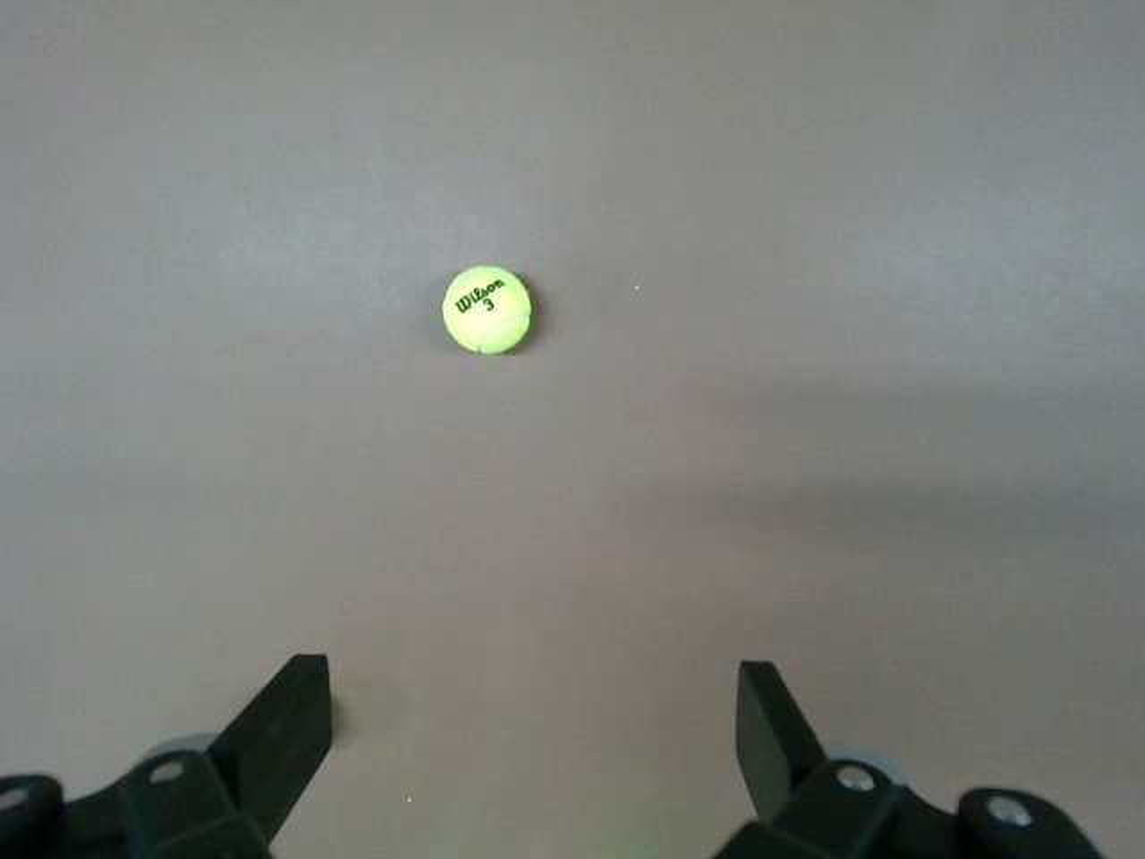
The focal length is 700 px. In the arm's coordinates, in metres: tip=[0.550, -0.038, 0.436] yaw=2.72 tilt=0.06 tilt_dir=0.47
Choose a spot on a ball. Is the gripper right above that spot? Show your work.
Ball: at (489, 312)
Where the gripper would land: (586, 439)
Error right in the picture ≈ -0.070 m
Error up in the picture ≈ 0.108 m
Picture right, in the arm's axes = (cos(yaw), sin(yaw)) = (cos(2.72), sin(2.72)) = (-0.912, 0.409)
Picture up, in the arm's axes = (-sin(yaw), cos(yaw)) = (-0.409, -0.912)
Move = error right × picture right + error up × picture up = -0.070 × (-0.912, 0.409) + 0.108 × (-0.409, -0.912) = (0.020, -0.127) m
New position = tip + move = (0.550, -0.038) + (0.020, -0.127) = (0.570, -0.165) m
Length of the move = √(0.020² + (-0.127)²) = 0.129 m
Lined up (within 0.02 m)? 0.129 ≥ 0.02, so no
